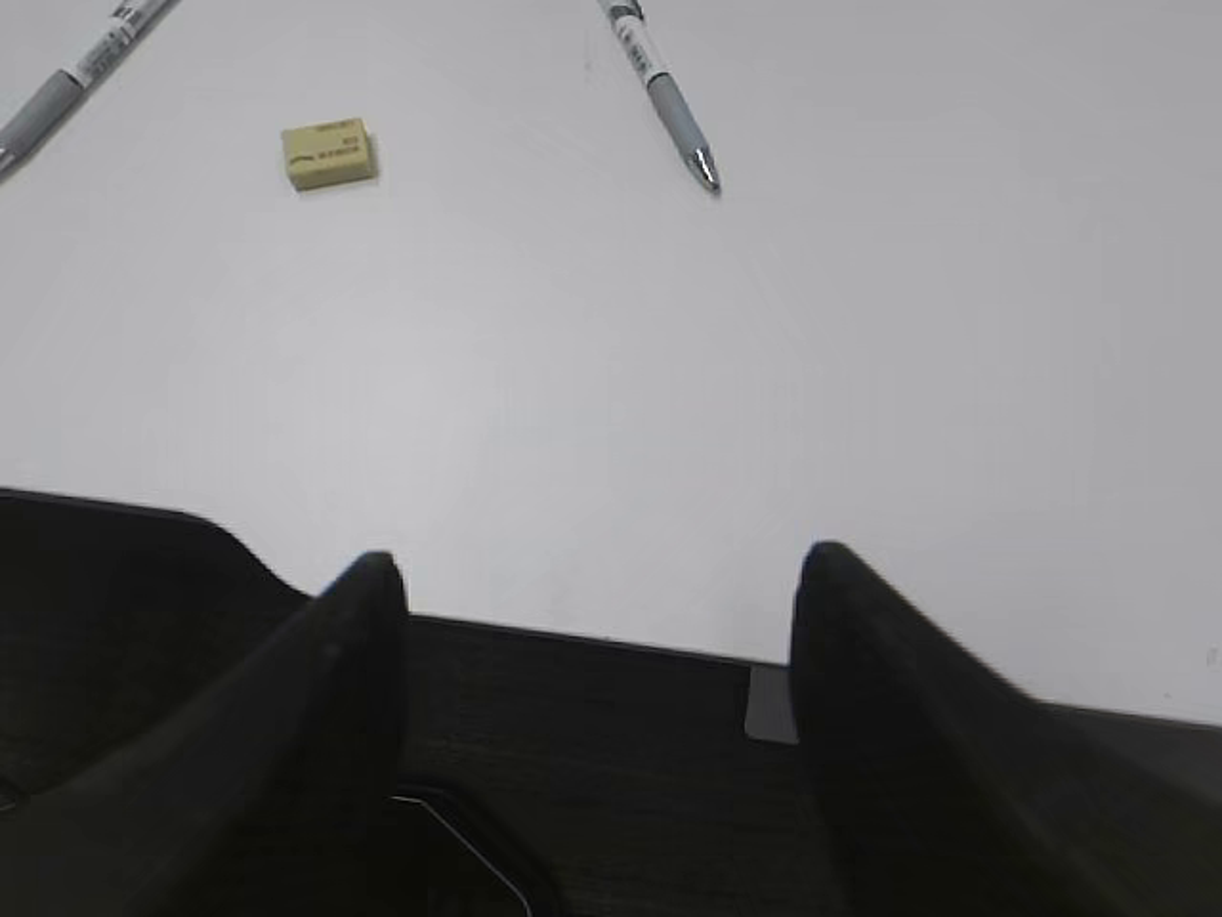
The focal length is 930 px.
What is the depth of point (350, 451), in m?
0.337
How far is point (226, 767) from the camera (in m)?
0.073
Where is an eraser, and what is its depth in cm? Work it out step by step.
Position in the image: (325, 153)
Edge pixels: (287, 161), (368, 147)
Size in pixels = √((368 - 287)² + (161 - 147)²) = 82 px
Actual size ≈ 3.1 cm
Distance = focal length · actual size / size in pixels = 930 · 3.1 / 82 = 35.2 cm
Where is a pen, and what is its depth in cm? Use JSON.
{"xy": [676, 115], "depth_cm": 37.6}
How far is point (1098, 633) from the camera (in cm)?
31.6
